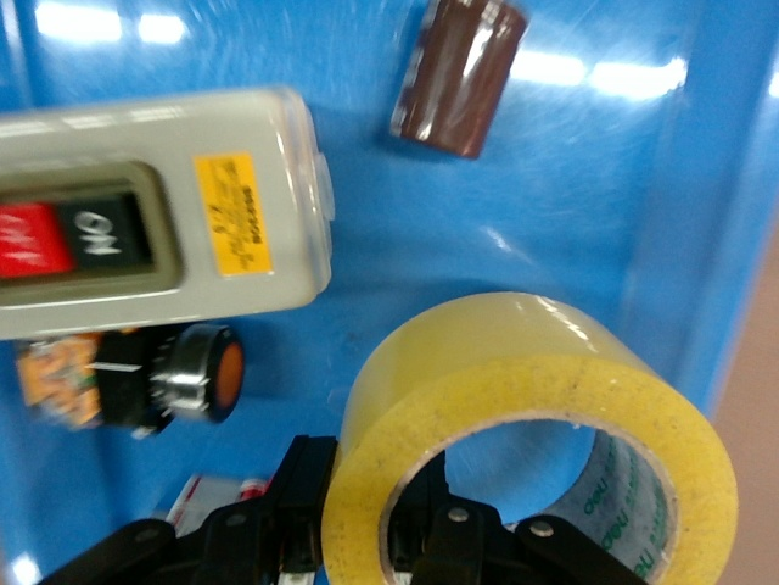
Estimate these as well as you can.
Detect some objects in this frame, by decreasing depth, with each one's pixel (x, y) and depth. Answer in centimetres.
brown cylindrical capacitor: [458, 71]; 13.1 cm
black push button switch: [105, 230]; 11.6 cm

